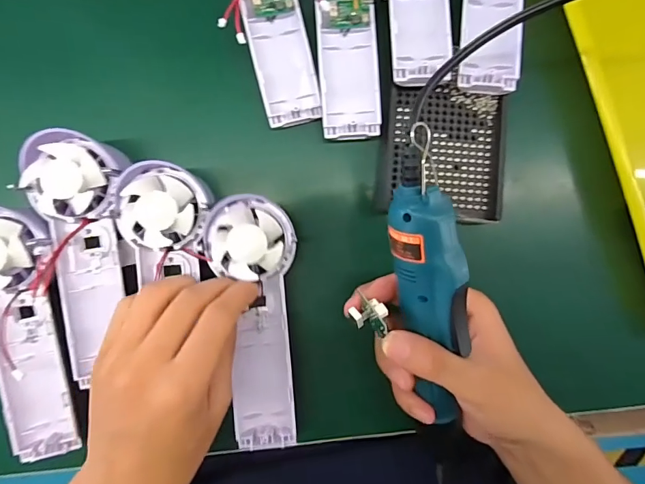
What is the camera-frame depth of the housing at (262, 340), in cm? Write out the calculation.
Opposite edges: (249, 193), (249, 450)
Physical size across the view ~ 18.1 cm
Apparent size = 450 - 193 = 257 px
Focal length ~ 410 px
Distance = focal length * physical size / apparent size = 410 * 18.1 / 257 = 28.9 cm
